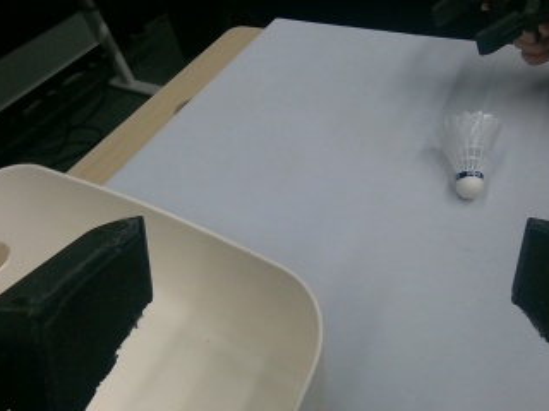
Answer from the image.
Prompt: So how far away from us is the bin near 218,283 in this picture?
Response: ~245 millimeters.

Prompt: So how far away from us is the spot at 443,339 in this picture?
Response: ~283 millimeters.

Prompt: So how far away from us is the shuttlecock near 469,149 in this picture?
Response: ~349 millimeters.

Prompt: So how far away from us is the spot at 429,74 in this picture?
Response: ~493 millimeters.

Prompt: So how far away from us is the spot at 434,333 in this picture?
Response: ~287 millimeters.

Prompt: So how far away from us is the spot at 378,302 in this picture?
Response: ~312 millimeters.

